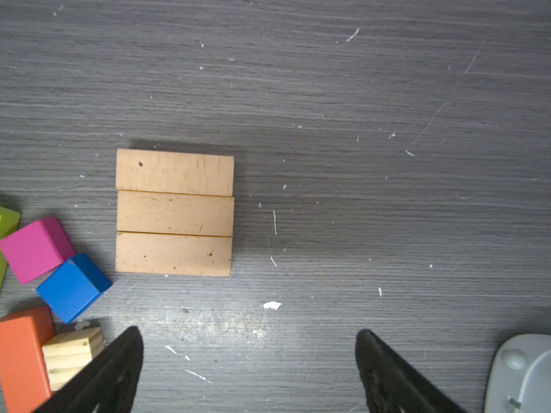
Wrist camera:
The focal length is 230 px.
If this photo were flipped upside down, would the small tan cube at pixel (71, 349) appear below the dark blue cube at pixel (78, 283)?
no
In top-left-origin pixel coordinates, would checking whether the y of the small tan cube at pixel (71, 349) is below the y of the dark blue cube at pixel (78, 283) numerically return true?
no
Which half of the photo could you skip when looking for the small tan cube at pixel (71, 349), right or left?
right
